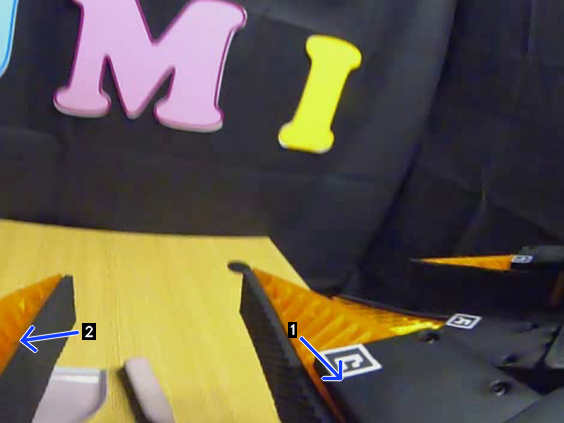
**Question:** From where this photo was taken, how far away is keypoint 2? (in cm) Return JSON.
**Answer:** {"estimate_cm": 8.2}

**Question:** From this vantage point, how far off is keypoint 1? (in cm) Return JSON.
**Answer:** {"estimate_cm": 7.8}

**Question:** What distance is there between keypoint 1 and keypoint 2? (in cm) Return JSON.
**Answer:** {"estimate_cm": 8.0}

